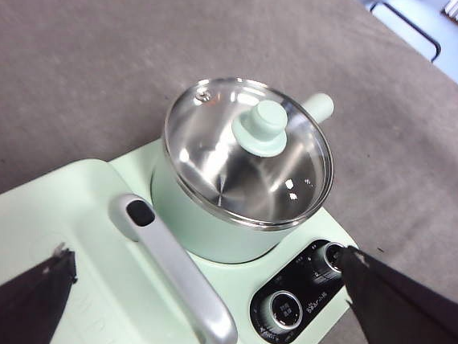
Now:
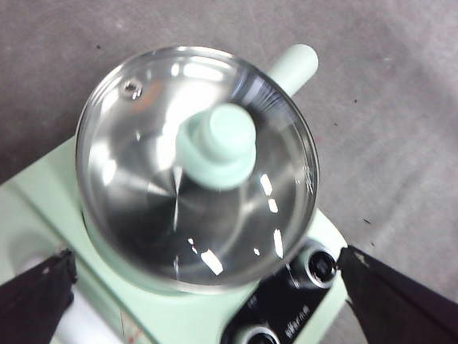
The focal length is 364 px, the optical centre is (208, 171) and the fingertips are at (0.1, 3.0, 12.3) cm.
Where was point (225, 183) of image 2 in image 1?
[264, 152]
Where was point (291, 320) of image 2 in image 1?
[311, 301]
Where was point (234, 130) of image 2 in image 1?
[273, 114]
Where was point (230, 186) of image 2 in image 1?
[267, 155]
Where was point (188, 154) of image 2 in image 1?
[240, 132]
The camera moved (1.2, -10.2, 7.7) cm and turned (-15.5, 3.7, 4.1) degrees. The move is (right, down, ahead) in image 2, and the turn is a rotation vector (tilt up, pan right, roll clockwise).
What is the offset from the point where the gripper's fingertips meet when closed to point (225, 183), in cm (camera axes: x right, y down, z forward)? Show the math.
Same point in image 1: (264, 152)
Lens distortion: small
Without the rotation = (264, 152) rotated by (15.5, -3.7, -4.1) degrees = (237, 47)
Shift in y = 47 - 183 = -136 px
Pixels from centre = 47 - 171 = -124 px
Depth = (focal length * move down - pixels from centre * move ahead) / shift = (364 * (-10.2) - (-124) * 7.7) / (-136) = (-3712.8 - (-954.8)) / (-136) = -2758 / (-136) = 20.3 cm
Right of the camera = (x - centre x) * depth / focal length = (225 - 208) * 20.3 / 364 = 0.9 cm
Down from the camera = (y - centre y) * depth / focal length = (183 - 171) * 20.3 / 364 = 0.7 cm
Offset = (right, down, depth) - fingertips = (0.9, 0.7, 20.3) - (0.1, 3.0, 12.3) = (0.8, -2.3, 8.0) cm
Would closing now pinch that exact spot? no
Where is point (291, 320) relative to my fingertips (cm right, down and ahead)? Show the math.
Same point in image 1: (311, 301)
Lens distortion: small
Without the rotation = (311, 301) rotated by (15.5, -3.7, -4.1) degrees = (286, 190)
Shift in y = 190 - 320 = -130 px
Pixels from centre = 190 - 171 = 19 px
Depth = (focal length * move down - pixels from centre * move ahead) / shift = (364 * (-10.2) - 19 * 7.7) / (-130) = (-3712.8 - 146.3) / (-130) = -3859.1 / (-130) = 29.7 cm
Right of the camera = (x - centre x) * depth / focal length = (291 - 208) * 29.7 / 364 = 6.8 cm
Down from the camera = (y - centre y) * depth / focal length = (320 - 171) * 29.7 / 364 = 12.2 cm
Offset = (right, down, depth) - fingertips = (6.8, 12.2, 29.7) - (0.1, 3.0, 12.3) = (6.7, 9.2, 17.4) cm
Would closing now pinch that exact spot? no
